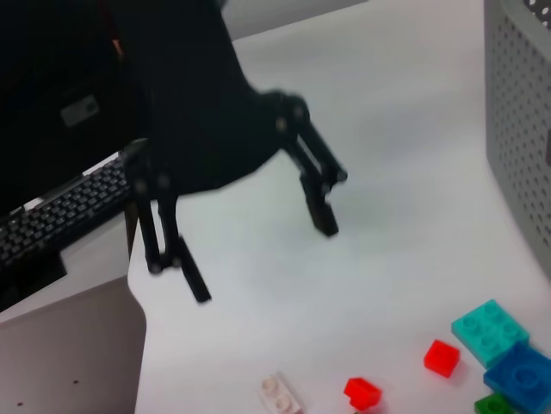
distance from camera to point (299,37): 26.3 inches
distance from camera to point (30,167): 29.5 inches
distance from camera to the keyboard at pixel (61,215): 33.8 inches
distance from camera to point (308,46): 25.4 inches
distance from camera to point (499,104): 13.4 inches
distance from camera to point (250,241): 16.9 inches
